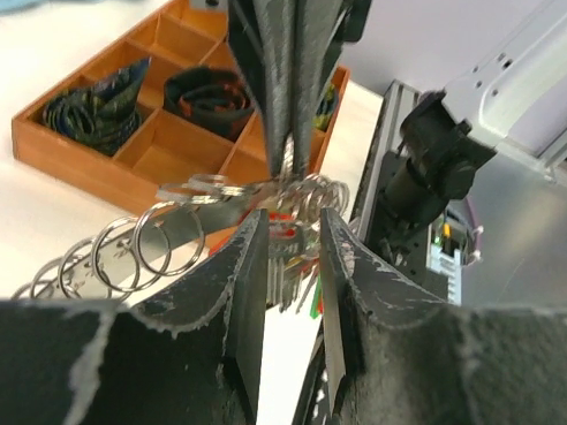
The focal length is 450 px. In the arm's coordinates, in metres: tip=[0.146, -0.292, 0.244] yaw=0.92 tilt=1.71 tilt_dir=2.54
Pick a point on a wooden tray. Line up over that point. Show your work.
Wooden tray: pixel (168, 149)
Going straight down, the gripper lands: below the picture
Gap right in the picture ~ -0.060 m
Gap up in the picture ~ 0.255 m
Picture right, in the arm's axes = (cos(yaw), sin(yaw)) = (cos(0.92), sin(0.92)) = (0.606, 0.796)
Picture up, in the arm's axes = (-sin(yaw), cos(yaw)) = (-0.796, 0.606)
Move = gap right * picture right + gap up * picture up = -0.060 * (0.606, 0.796) + 0.255 * (-0.796, 0.606) = (-0.239, 0.107) m
Goal = tip + move = (0.146, -0.292) + (-0.239, 0.107) = (-0.093, -0.185) m
Length of the move = sqrt((-0.239)**2 + 0.107**2) = 0.262 m
Already lined up (within 0.02 m)? 0.262 >= 0.02, so no
